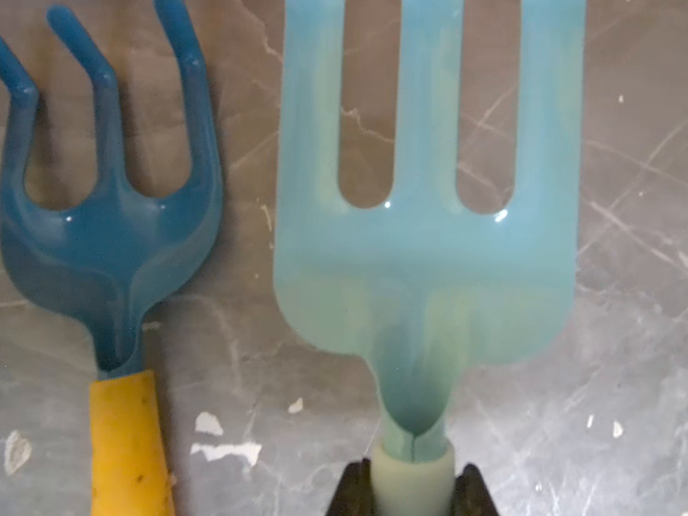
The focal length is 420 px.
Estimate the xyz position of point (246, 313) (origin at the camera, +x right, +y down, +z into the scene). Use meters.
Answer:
(-0.032, 0.018, 0.151)

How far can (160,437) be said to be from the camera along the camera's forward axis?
147 millimetres

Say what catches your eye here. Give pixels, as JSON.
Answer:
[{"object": "pale-blue hand rake", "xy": [423, 251]}]

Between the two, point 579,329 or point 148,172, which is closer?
point 579,329

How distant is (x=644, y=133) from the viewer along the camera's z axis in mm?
133

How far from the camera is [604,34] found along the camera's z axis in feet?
0.44

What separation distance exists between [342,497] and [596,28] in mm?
159

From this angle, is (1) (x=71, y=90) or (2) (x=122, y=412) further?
(1) (x=71, y=90)

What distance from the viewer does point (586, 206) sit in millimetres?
135

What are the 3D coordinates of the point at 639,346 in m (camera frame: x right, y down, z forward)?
(0.103, 0.029, 0.132)

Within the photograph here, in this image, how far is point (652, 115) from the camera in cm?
13.3

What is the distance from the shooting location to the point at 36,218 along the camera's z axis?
0.15m

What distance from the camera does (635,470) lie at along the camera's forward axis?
13.2 centimetres

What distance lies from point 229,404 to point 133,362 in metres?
0.03

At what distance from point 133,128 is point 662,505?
0.22m

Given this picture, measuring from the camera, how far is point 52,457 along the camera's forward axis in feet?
0.52
